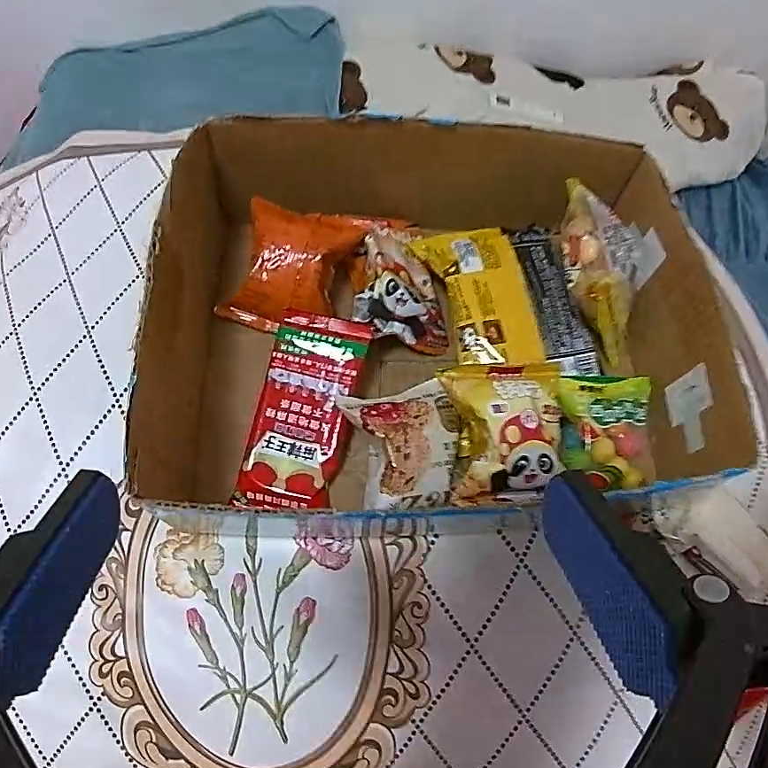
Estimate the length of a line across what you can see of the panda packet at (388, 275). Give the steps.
True size ≈ 8.6 cm
Edge pixels: (377, 223), (403, 342)
Apparent size = sqrt((403 - 377)^2 + (342 - 223)^2) = 122 px
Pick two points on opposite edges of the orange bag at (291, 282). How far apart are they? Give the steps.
True size ≈ 8.1 cm
Edge pixels: (276, 329), (314, 214)
Apparent size = sqrt((314 - 276)^2 + (329 - 214)^2) = 121 px
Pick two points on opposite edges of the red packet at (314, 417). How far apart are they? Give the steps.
True size ≈ 5.7 cm
Edge pixels: (258, 403), (349, 427)
Apparent size = sqrt((349 - 258)^2 + (427 - 403)^2) = 94 px
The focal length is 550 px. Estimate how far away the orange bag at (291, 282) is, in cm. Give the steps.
Depth = focal length * true size / apparent size = 550 * 8.1 / 121 = 36.8 cm
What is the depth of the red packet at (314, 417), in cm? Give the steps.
Depth = focal length * true size / apparent size = 550 * 5.7 / 94 = 33.4 cm
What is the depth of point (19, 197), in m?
0.47
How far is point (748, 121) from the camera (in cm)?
89.2
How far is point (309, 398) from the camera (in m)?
0.33
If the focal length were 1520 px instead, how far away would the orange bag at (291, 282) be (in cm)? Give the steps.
Depth = focal length * true size / apparent size = 1520 * 8.1 / 121 = 101.8 cm
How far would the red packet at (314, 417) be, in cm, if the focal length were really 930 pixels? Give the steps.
Depth = focal length * true size / apparent size = 930 * 5.7 / 94 = 56.4 cm
